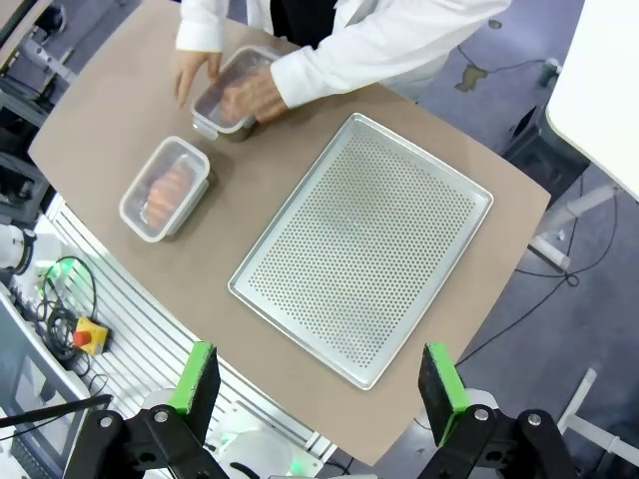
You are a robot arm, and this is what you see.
Q: Where along the depth axis is pixel (548, 220), counting from the camera?
A: 1165 mm
Q: What's the 3D distance pixel (18, 215) to pixel (602, 178)?
A: 3143 mm
Q: is the camera less than 970 mm away from pixel (18, 215)
Write 1 for yes and 0 for no.
A: 0
Q: Tell me the distance from the viewpoint to pixel (471, 219).
A: 601 mm
Q: What depth would a depth sensor at the camera report for pixel (602, 178)?
A: 1399 mm
Q: For this image, determine the depth of pixel (294, 63).
A: 543 mm
Q: Give the depth of pixel (478, 428) relative to the camera.
A: 87 mm
